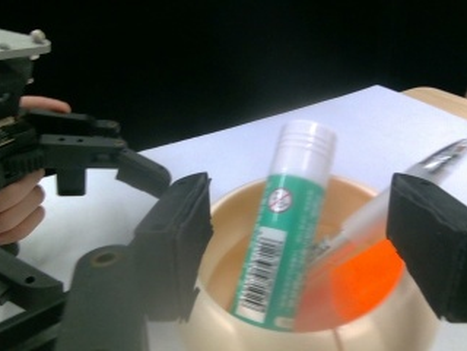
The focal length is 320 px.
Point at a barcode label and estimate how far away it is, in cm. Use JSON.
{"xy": [261, 272], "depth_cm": 11.6}
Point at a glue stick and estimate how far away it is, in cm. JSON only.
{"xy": [267, 296], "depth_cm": 11.3}
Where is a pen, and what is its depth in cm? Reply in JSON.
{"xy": [362, 228], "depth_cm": 12.4}
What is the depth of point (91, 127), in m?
0.218
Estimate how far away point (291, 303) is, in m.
0.115
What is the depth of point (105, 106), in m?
0.649
